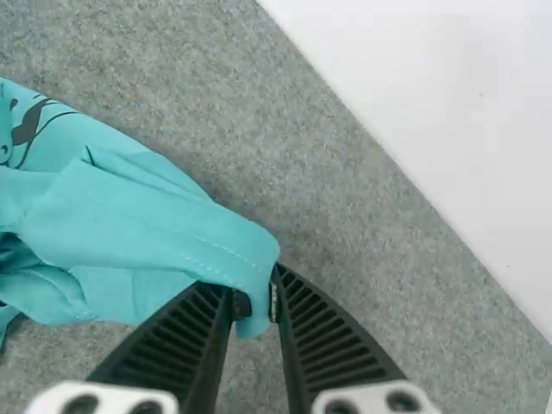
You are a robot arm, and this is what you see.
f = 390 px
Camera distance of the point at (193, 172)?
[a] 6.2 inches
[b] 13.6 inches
[b] 13.6 inches

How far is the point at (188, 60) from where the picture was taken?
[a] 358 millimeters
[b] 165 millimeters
[a] 358 millimeters

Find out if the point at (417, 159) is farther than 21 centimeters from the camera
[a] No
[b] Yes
[b] Yes

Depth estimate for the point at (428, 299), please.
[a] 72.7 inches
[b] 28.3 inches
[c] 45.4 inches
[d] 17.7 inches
[d] 17.7 inches

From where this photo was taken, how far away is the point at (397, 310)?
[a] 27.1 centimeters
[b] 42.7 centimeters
[b] 42.7 centimeters

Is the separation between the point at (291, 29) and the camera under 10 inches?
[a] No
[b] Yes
[a] No

